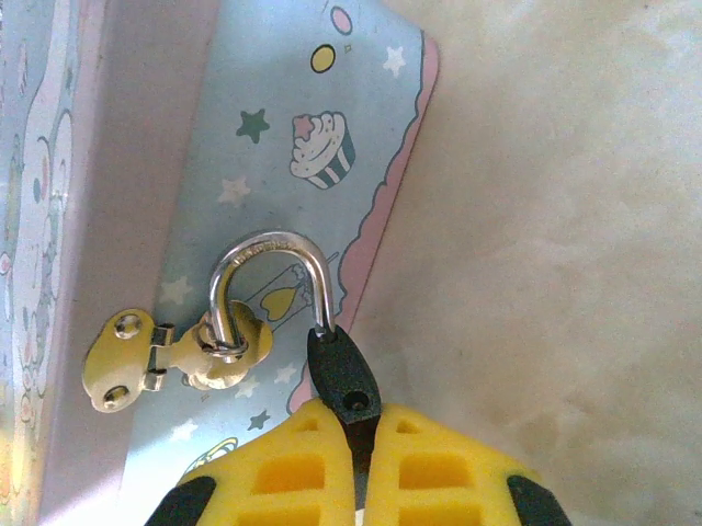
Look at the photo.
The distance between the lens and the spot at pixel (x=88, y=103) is 6.4 cm.
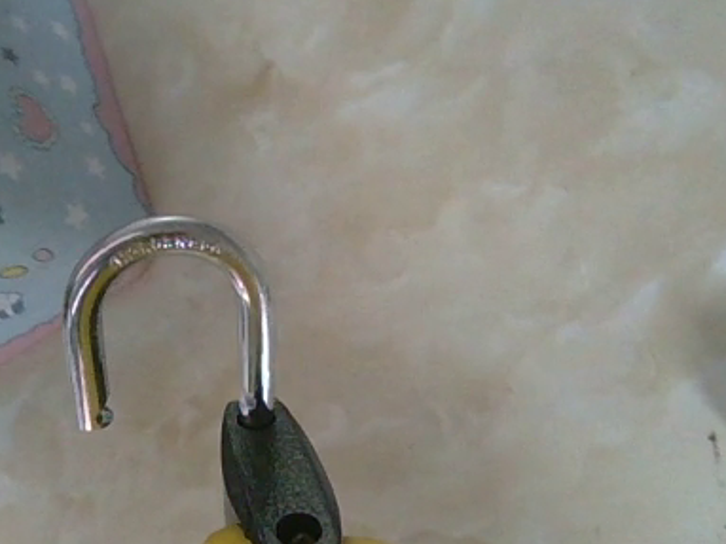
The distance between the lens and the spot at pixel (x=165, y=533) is 18.1 cm.
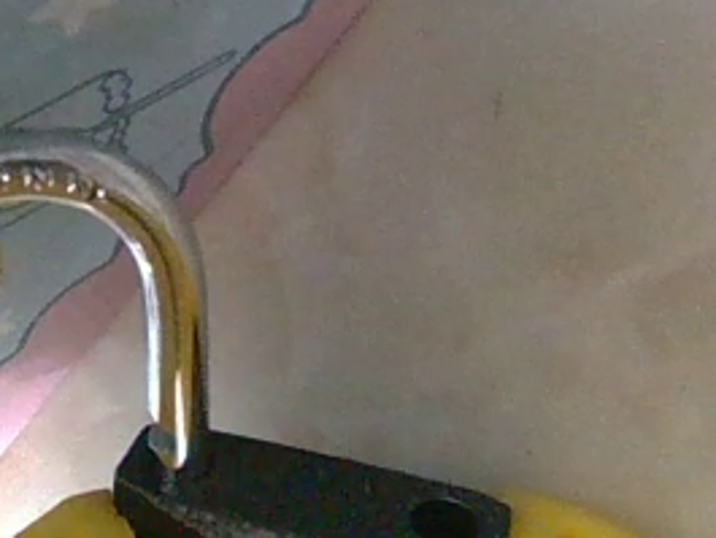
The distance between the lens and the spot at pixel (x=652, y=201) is 9.2 cm.
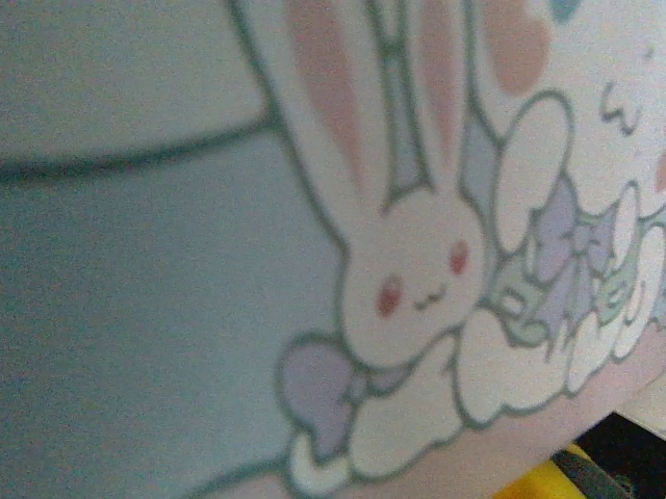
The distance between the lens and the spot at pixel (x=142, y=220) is 3.5 cm.
